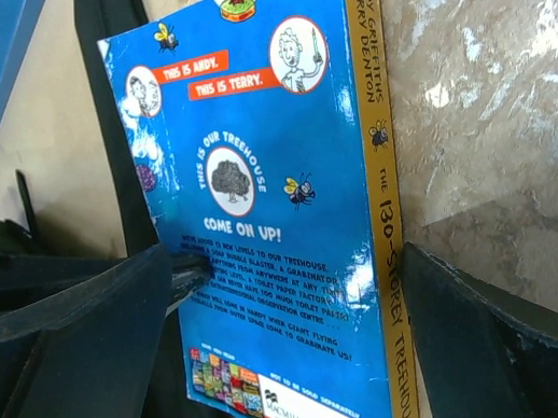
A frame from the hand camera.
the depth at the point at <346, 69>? It's 5 inches away.
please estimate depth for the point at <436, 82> It's 5 inches away.
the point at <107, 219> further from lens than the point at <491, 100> yes
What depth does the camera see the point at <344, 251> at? 6 inches, roughly.
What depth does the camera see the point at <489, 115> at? Roughly 5 inches.
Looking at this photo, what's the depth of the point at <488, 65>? Approximately 5 inches.
